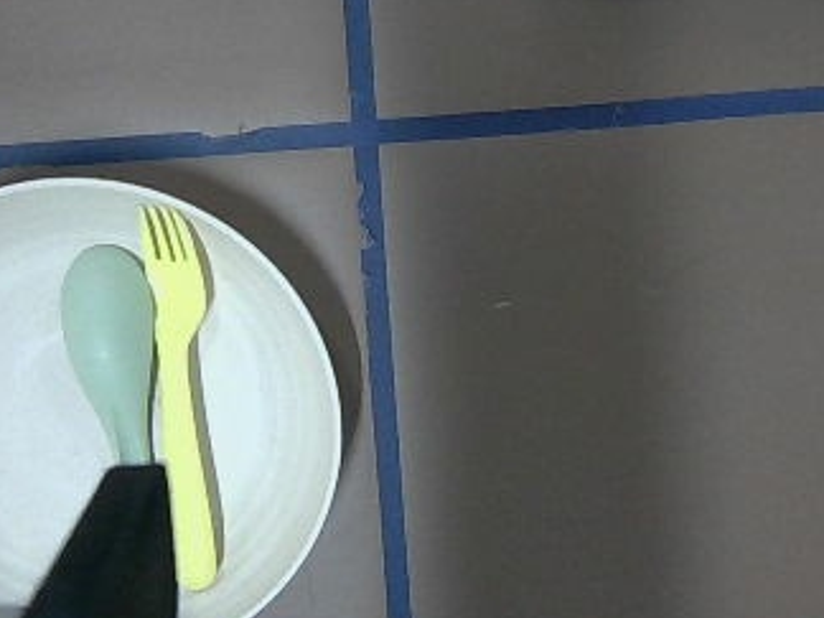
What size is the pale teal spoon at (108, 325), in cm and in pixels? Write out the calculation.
Real size ~ 7.3 cm
Endpoints: (108, 245), (108, 431)
Size in the image = 431 - 245 = 186 px
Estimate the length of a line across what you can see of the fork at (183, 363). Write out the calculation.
Real size ~ 15.7 cm
Endpoints: (169, 210), (204, 587)
Size in the image = sqrt((204 - 169)**2 + (587 - 210)**2) = 379 px
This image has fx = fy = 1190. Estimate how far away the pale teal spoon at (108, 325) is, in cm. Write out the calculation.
Distance from the camera = focal length * real size / size in the image = 1190 * 7.3 / 186 = 46.7 cm
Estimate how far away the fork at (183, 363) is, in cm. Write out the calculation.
Distance from the camera = focal length * real size / size in the image = 1190 * 15.7 / 379 = 49.3 cm
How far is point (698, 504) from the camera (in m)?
0.498
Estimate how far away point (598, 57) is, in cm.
46.2
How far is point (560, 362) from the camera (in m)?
0.486
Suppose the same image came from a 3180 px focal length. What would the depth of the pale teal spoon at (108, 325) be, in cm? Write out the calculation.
Distance from the camera = focal length * real size / size in the image = 3180 * 7.3 / 186 = 124.8 cm
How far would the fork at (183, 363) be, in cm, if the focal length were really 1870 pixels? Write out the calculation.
Distance from the camera = focal length * real size / size in the image = 1870 * 15.7 / 379 = 77.5 cm
